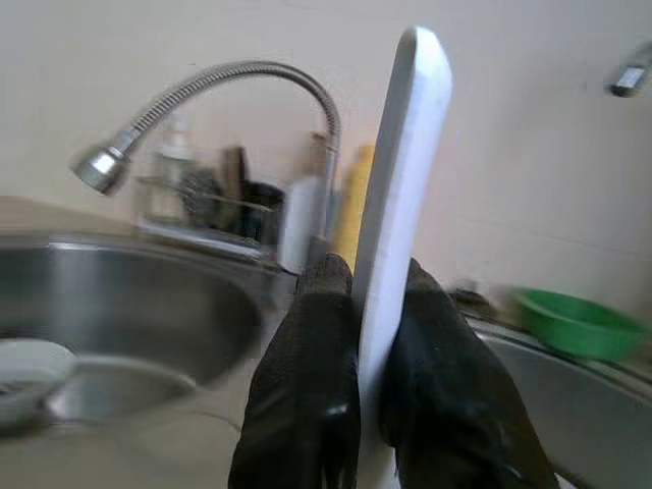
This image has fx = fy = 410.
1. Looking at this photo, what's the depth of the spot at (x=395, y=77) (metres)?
About 0.066 m from the camera.
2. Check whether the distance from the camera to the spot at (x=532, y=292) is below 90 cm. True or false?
true
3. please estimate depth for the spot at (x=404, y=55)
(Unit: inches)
2.5 in, roughly.
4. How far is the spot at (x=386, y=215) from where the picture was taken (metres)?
That's 0.062 m.
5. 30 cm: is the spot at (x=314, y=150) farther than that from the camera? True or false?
true
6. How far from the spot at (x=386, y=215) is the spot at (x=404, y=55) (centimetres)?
Looks like 2.5 cm.
